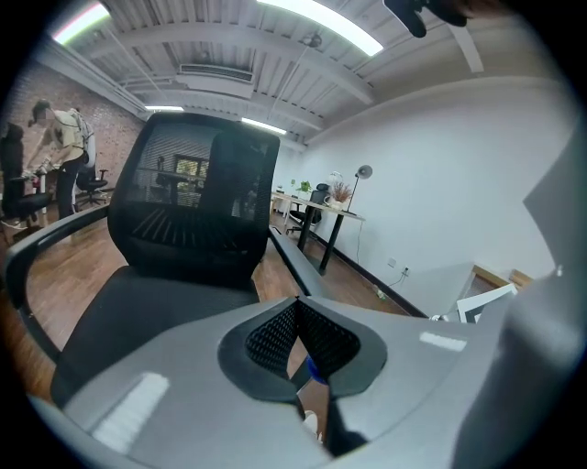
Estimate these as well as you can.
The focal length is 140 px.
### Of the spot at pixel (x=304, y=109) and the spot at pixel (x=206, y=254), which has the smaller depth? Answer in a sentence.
It looks like the spot at pixel (x=206, y=254) is nearer.

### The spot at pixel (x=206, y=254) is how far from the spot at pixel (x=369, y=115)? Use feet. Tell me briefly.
About 9.7 ft, straight-line.

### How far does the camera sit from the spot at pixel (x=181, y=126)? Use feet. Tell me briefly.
1.0 ft from the camera.

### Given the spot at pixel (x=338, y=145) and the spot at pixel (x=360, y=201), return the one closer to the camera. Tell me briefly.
Looks like the spot at pixel (x=360, y=201).

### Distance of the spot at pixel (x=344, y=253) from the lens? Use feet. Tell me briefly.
Roughly 7.1 ft from the viewpoint.

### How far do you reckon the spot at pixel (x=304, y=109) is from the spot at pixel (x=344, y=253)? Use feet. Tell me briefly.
About 11.3 ft apart.

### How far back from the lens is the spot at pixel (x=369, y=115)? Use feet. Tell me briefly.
Somewhere near 6.0 ft.

